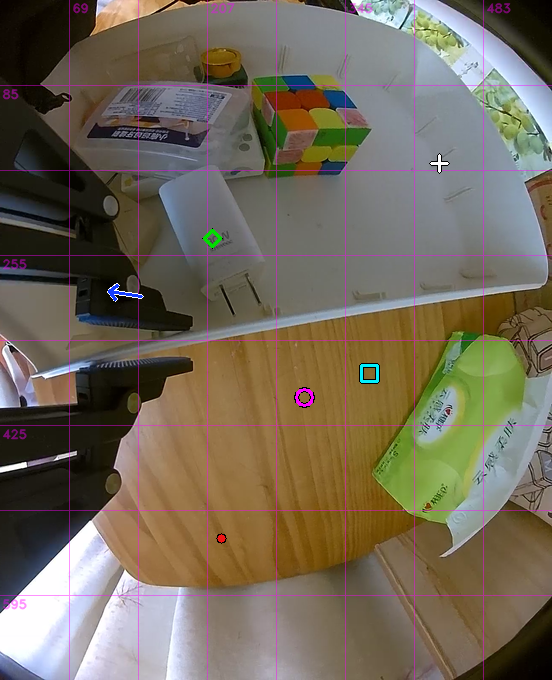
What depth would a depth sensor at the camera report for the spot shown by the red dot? Estimated at 17.1 cm.
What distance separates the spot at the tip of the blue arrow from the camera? It's roughly 7.0 cm from the lens.
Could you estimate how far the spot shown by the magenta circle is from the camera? Around 16.6 cm.
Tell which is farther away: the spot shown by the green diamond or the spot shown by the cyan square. The spot shown by the cyan square is the farther one.
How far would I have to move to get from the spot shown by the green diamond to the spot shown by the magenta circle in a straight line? Approximately 11.3 cm.
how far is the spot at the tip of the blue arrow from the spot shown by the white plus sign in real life Approximately 26.7 cm.
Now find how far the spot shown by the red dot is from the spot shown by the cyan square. Around 17.5 cm, point to point.
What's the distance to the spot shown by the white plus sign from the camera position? 14.5 cm from the camera.
